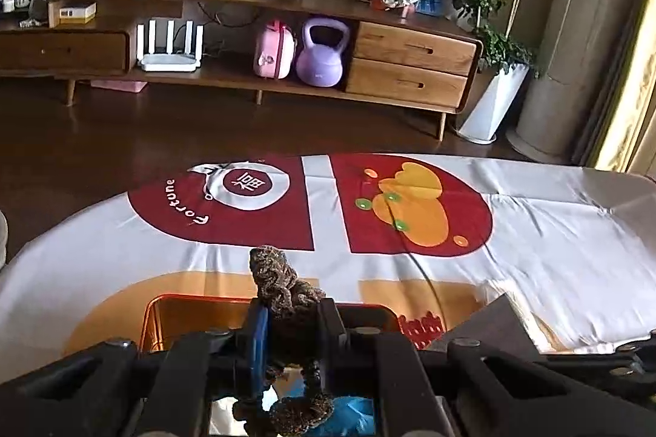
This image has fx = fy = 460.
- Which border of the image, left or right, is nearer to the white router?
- left
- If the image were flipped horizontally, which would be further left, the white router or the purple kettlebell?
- the purple kettlebell
